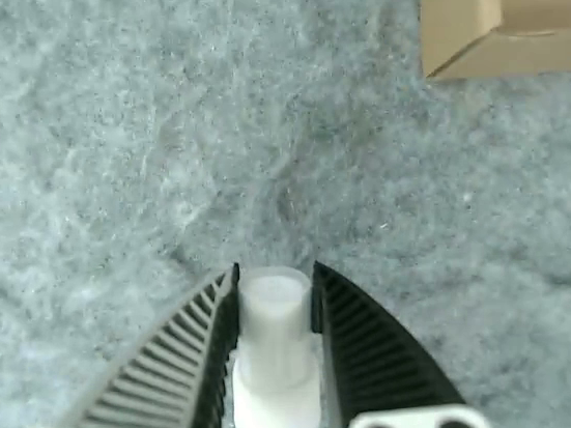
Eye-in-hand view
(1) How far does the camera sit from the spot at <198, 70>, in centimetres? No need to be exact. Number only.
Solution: 16
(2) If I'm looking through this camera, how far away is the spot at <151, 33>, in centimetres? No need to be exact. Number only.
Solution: 16
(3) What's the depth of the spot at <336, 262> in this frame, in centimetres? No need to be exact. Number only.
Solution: 16
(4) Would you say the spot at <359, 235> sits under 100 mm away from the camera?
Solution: No.
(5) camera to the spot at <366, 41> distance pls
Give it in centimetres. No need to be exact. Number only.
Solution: 16
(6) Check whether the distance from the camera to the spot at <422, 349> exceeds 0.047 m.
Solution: Yes.
